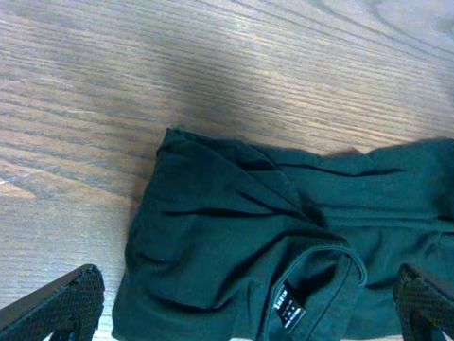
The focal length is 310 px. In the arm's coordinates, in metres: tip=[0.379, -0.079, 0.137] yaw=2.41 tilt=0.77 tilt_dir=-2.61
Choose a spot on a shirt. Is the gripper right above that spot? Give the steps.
Shirt: at (306, 227)
Where the gripper would land: (189, 267)
Offset right in the image ≈ 0.088 m
Offset up in the image ≈ 0.029 m
Image right, in the arm's axes = (cos(yaw), sin(yaw)) = (cos(2.41), sin(2.41)) = (-0.744, 0.668)
Image up, in the arm's axes = (-sin(yaw), cos(yaw)) = (-0.668, -0.744)
Move = offset right * image right + offset up * image up = 0.088 * (-0.744, 0.668) + 0.029 * (-0.668, -0.744) = (-0.085, 0.037) m
Goal = tip + move = (0.379, -0.079) + (-0.085, 0.037) = (0.294, -0.042) m
Length of the move = sqrt((-0.085)^2 + 0.037^2) = 0.093 m
Lined up (within 0.02 m)? 0.093 >= 0.02, so no
